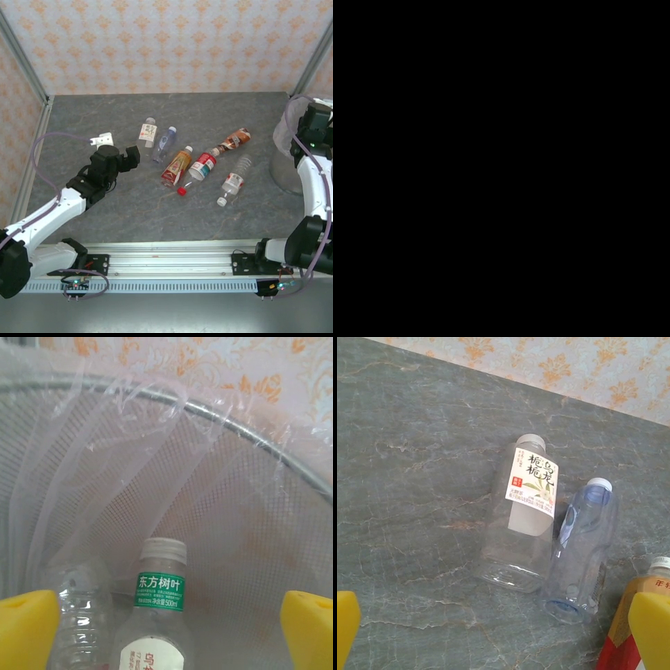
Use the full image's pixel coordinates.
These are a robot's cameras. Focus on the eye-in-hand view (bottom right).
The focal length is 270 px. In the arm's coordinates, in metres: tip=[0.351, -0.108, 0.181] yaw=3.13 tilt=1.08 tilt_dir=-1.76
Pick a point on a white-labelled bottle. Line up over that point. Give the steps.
White-labelled bottle: at (528, 520)
Spot straight below the gripper: (430, 654)
Gap right in the picture ≈ 0.074 m
Gap up in the picture ≈ 0.114 m
Picture right, in the arm's axes = (cos(yaw), sin(yaw)) = (cos(3.13), sin(3.13)) = (-1.000, 0.012)
Picture up, in the arm's axes = (-sin(yaw), cos(yaw)) = (-0.012, -1.000)
Move = gap right × picture right + gap up × picture up = 0.074 × (-1.000, 0.012) + 0.114 × (-0.012, -1.000) = (-0.075, -0.113) m
Goal = tip + move = (0.351, -0.108) + (-0.075, -0.113) = (0.276, -0.221) m
Distance to move = √((-0.075)² + (-0.113)²) = 0.136 m
Lined up to begin with (within 0.02 m)? 0.136 ≥ 0.02, so no
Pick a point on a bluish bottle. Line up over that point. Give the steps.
Bluish bottle: at (580, 546)
Spot straight below the gripper: (430, 654)
Gap right in the picture ≈ 0.130 m
Gap up in the picture ≈ 0.096 m
Picture right, in the arm's axes = (cos(yaw), sin(yaw)) = (cos(3.13), sin(3.13)) = (-1.000, 0.012)
Picture up, in the arm's axes = (-sin(yaw), cos(yaw)) = (-0.012, -1.000)
Move = gap right × picture right + gap up × picture up = 0.130 × (-1.000, 0.012) + 0.096 × (-0.012, -1.000) = (-0.131, -0.094) m
Goal = tip + move = (0.351, -0.108) + (-0.131, -0.094) = (0.220, -0.202) m
Distance to move = √((-0.131)² + (-0.094)²) = 0.161 m
Lined up to begin with (within 0.02 m)? 0.161 ≥ 0.02, so no
